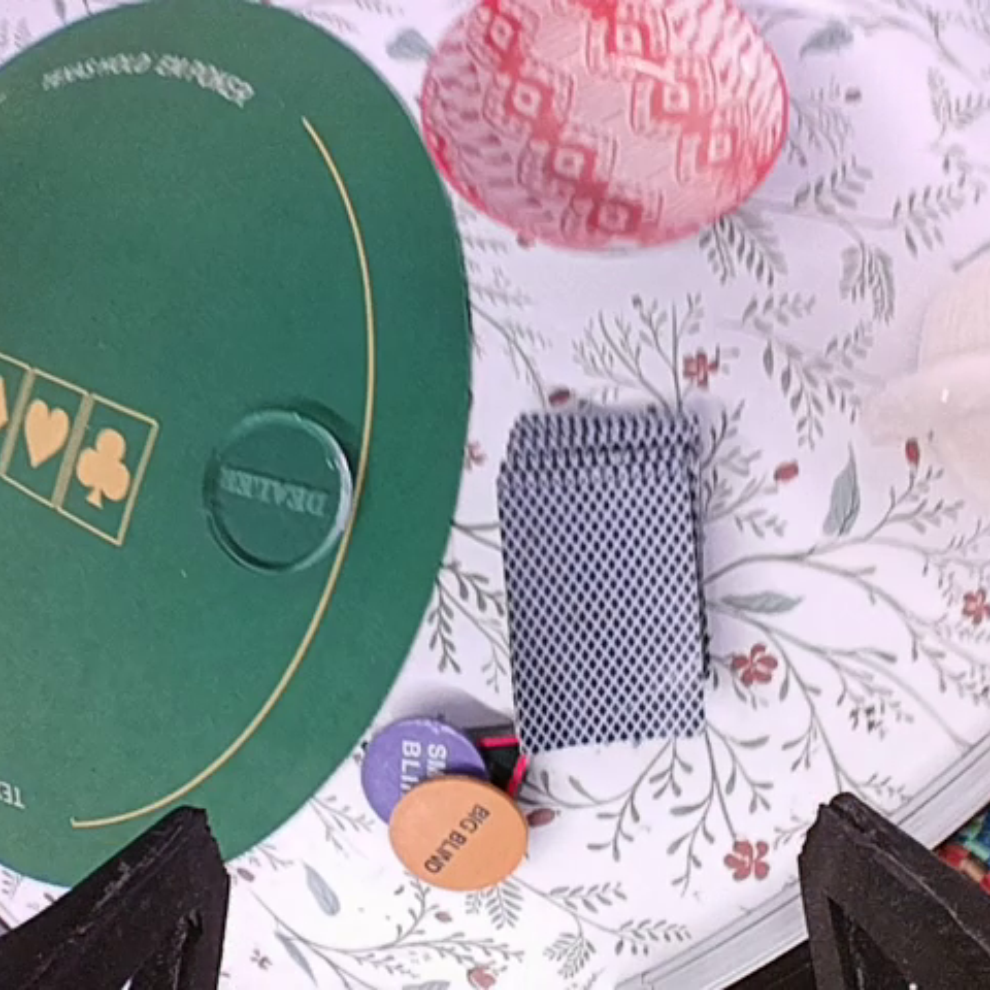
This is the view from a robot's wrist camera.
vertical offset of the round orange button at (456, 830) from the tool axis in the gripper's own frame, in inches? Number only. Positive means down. +4.5
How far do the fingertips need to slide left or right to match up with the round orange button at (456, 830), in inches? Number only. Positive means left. +0.7
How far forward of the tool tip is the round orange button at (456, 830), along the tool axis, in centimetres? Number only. 9.0
